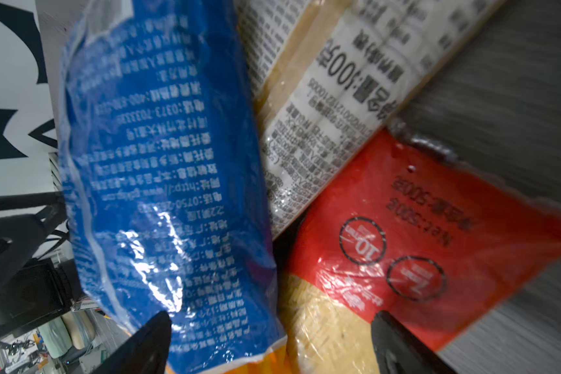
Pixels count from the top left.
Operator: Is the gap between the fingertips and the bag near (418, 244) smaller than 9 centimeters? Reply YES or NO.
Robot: YES.
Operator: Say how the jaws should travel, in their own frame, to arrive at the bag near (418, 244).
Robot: 5.9 centimeters to the right / 3.2 centimeters up / 0.8 centimeters forward.
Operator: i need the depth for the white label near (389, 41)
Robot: About 7.1 centimeters.
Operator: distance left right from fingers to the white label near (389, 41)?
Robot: 3.9 centimeters to the right.
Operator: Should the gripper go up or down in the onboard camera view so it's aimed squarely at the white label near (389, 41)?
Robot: Up.
